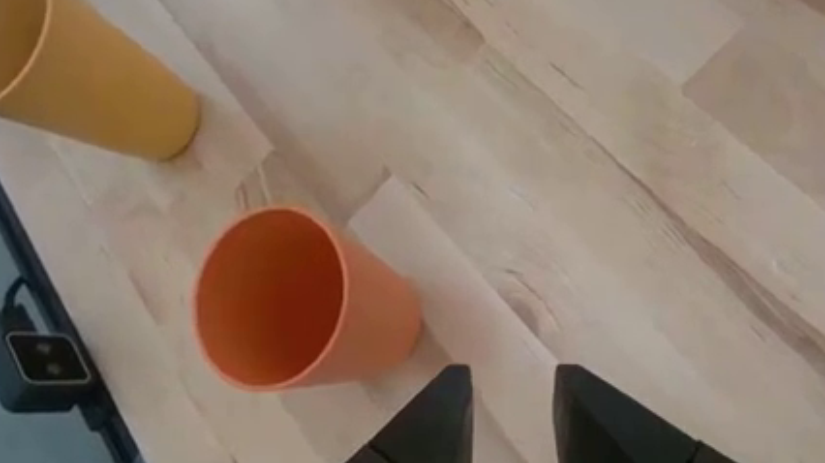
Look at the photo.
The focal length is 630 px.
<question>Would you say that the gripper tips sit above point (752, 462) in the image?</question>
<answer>yes</answer>
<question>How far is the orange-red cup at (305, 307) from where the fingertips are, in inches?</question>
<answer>9 inches</answer>
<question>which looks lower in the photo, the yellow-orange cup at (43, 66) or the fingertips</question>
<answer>the fingertips</answer>
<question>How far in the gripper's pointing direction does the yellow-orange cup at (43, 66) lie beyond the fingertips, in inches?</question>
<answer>10 inches</answer>
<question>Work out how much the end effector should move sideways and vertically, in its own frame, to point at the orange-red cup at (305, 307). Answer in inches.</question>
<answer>4 inches left, 3 inches down</answer>
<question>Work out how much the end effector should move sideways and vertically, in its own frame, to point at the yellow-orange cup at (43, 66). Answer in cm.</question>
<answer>23 centimeters left, 5 centimeters up</answer>
